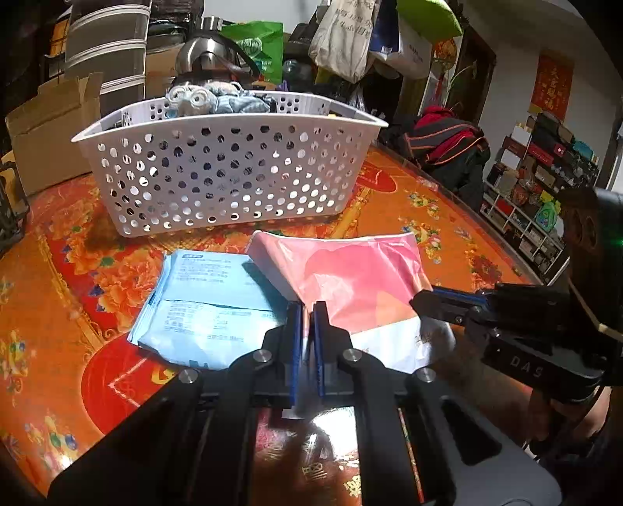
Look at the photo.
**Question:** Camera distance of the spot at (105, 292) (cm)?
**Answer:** The camera is 16cm from the spot at (105, 292).

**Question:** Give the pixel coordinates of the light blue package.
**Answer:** (199, 308)

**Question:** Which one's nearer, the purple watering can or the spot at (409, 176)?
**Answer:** I can't tell, because I don't see any purple watering can.

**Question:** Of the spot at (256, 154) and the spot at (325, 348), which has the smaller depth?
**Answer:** The spot at (325, 348) is in front.

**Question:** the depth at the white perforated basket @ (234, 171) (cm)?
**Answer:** It's 19cm away.

